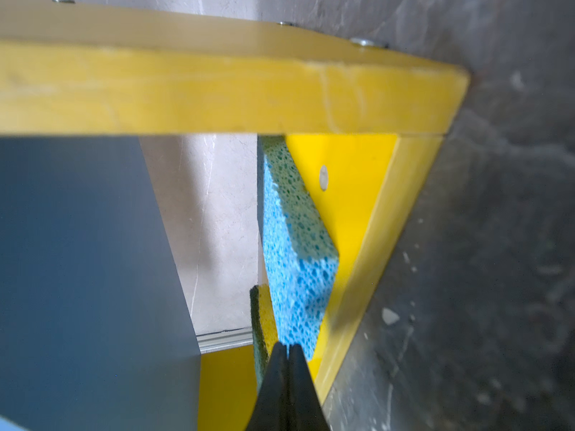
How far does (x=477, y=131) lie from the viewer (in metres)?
0.048

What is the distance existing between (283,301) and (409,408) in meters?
0.061

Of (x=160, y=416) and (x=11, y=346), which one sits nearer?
(x=11, y=346)

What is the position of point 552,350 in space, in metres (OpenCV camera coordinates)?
(0.043, 0.020, 0.039)

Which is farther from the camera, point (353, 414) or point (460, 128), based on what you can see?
point (353, 414)

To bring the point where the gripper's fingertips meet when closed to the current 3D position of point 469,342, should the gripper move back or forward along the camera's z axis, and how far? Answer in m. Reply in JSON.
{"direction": "back", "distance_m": 0.041}

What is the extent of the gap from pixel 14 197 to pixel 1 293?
35mm

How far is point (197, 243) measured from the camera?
1.799 ft

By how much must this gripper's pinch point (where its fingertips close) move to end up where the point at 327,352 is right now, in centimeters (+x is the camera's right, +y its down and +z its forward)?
(1.9, 1.0, 1.9)

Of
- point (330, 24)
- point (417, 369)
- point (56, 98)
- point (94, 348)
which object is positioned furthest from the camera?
point (94, 348)

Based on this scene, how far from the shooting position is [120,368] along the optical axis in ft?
0.540

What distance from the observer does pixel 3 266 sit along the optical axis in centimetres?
8.9

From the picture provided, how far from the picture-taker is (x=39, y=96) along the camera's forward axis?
36mm

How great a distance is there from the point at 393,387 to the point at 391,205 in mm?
60

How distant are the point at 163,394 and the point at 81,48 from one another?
0.301m

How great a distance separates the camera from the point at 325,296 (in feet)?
0.321

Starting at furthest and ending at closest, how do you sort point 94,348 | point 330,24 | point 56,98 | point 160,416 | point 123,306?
point 160,416 → point 123,306 → point 94,348 → point 330,24 → point 56,98

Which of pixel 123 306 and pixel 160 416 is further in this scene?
pixel 160 416

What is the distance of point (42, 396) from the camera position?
0.101 metres

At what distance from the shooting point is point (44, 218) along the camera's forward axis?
11.0cm

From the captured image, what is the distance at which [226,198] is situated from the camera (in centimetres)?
49.2

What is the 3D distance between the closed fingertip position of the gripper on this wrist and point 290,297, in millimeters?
20

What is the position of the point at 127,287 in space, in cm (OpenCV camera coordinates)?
(-12.2, 5.1, 18.5)

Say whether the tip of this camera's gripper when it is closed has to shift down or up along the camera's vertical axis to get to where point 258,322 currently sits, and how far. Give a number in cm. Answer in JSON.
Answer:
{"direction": "down", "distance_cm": 5.2}

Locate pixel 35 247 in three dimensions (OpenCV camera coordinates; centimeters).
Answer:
(-10.8, 1.3, 10.4)

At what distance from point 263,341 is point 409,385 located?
0.577 ft

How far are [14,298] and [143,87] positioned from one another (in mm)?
108
